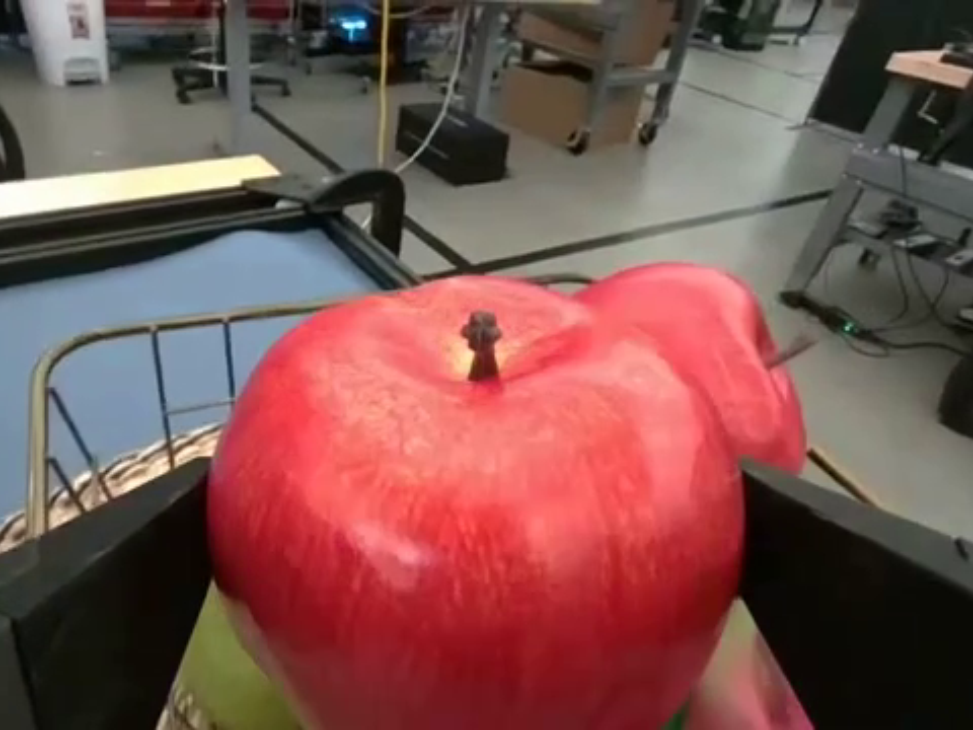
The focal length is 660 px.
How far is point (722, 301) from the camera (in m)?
0.17
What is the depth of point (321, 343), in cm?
8.9
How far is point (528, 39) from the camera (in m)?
3.35
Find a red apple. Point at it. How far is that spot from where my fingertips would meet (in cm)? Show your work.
Where the fingertips would meet: pixel (463, 482), depth ≈ 10.9 cm
Red apple: pixel (475, 505), depth ≈ 6.8 cm
Ahead = object depth - fingertip depth = 6.8 - 10.9 = -4.1 cm
Right of the fingertips ≈ -0.3 cm
Down from the fingertips ≈ -0.4 cm
Distance = sqrt(ahead^2 + right^2 + down^2) = sqrt((-4.1)^2 + (-0.3)^2 + (-0.4)^2) = 4.1 cm
